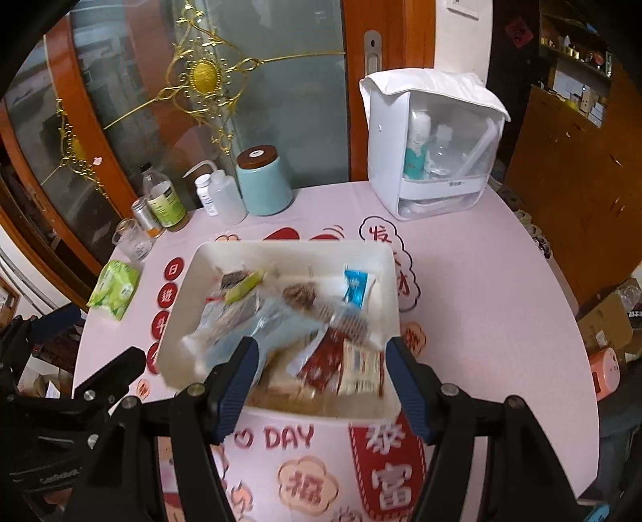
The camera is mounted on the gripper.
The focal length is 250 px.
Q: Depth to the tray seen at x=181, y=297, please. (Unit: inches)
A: About 12.7 inches.
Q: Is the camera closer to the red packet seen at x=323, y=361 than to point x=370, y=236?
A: Yes.
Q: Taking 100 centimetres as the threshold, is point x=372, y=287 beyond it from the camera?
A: No.
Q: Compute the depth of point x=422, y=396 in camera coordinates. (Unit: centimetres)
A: About 6.7 centimetres.
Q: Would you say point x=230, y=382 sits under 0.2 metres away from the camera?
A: Yes.
